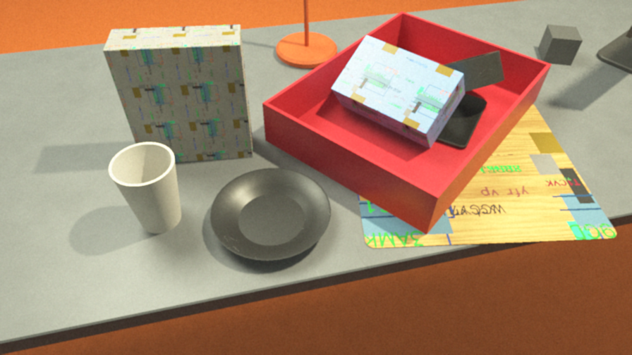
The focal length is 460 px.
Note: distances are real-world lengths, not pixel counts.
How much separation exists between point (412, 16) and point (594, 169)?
1.418 ft

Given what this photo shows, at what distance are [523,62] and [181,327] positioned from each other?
1.07 meters

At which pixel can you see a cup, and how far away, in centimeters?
(152, 195), 55.5 centimeters

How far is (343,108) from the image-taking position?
81.1cm

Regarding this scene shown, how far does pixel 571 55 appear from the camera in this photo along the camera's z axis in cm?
91.3

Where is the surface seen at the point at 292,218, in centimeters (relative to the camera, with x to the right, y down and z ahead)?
(-3.3, 5.6, 63.5)

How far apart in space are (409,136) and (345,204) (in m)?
0.17

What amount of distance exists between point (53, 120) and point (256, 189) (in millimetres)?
394

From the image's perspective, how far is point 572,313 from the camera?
1.32 m

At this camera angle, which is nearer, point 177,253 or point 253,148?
point 177,253

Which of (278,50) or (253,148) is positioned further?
(278,50)

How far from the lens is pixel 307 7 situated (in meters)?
0.87

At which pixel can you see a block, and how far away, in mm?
(559, 44), 901 mm

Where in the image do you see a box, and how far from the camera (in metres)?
(400, 90), 0.716 metres

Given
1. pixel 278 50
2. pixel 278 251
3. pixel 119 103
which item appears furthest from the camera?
pixel 278 50

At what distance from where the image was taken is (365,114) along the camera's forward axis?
0.78 meters

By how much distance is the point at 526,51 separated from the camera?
0.96 m

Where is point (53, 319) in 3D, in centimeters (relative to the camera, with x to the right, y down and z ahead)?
(-30.3, 16.4, 53.0)

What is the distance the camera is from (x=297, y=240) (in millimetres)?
603

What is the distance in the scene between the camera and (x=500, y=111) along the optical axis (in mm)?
811

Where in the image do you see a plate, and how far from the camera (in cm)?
(270,214), 63.9 cm
